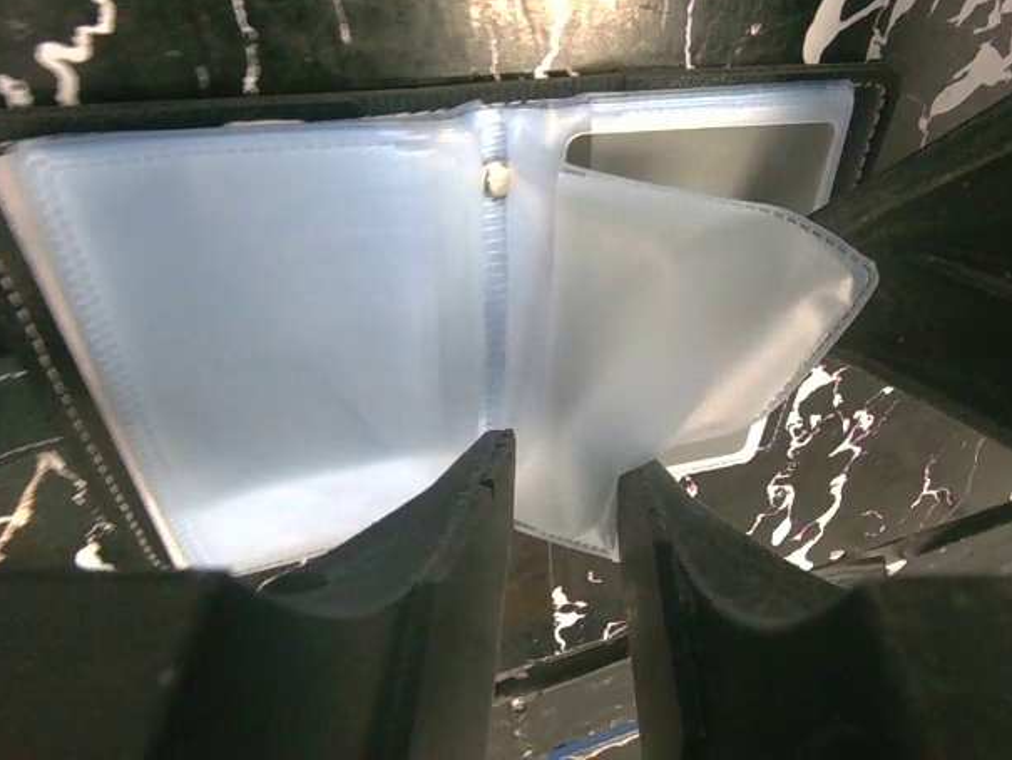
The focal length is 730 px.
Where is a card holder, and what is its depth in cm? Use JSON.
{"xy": [306, 307], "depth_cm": 12.4}
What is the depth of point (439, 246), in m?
0.13
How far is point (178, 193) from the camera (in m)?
0.11
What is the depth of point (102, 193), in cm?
10.3
